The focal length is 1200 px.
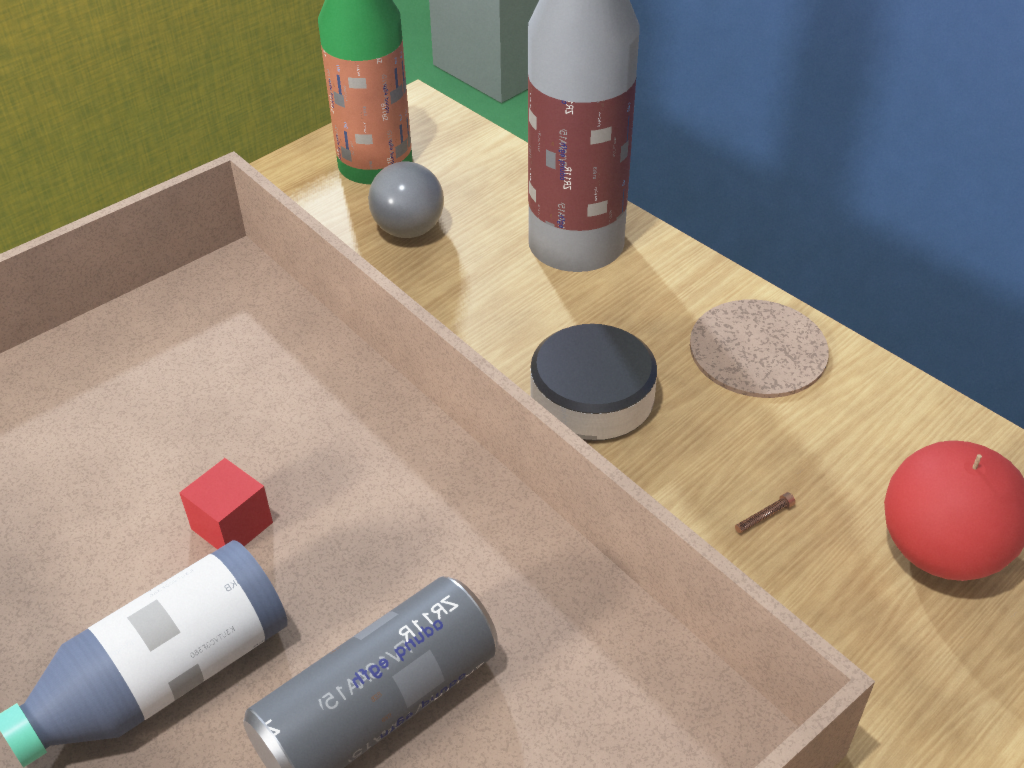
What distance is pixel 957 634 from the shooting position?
0.691m

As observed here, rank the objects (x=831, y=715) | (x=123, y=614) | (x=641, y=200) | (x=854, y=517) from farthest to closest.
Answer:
1. (x=641, y=200)
2. (x=854, y=517)
3. (x=123, y=614)
4. (x=831, y=715)

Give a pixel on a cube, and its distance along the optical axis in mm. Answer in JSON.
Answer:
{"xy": [226, 505], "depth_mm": 714}

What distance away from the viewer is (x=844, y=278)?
1180mm

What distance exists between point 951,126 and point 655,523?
53.4cm

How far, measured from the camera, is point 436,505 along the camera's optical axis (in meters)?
0.758

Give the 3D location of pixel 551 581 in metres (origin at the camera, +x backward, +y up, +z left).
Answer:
(-0.716, -0.118, -0.024)

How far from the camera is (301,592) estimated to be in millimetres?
713

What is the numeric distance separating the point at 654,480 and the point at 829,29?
495 mm

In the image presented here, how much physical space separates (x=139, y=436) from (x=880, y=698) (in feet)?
1.623

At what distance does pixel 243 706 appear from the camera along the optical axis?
2.166ft

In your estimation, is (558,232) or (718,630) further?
(558,232)

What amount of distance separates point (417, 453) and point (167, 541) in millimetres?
167

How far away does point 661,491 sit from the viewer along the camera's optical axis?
2.520 ft

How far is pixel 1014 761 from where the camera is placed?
0.636 meters

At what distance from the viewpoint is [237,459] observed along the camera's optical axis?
2.582ft

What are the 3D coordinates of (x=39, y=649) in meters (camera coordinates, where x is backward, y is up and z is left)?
(-0.687, -0.152, 0.271)

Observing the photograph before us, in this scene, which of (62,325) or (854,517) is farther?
(62,325)
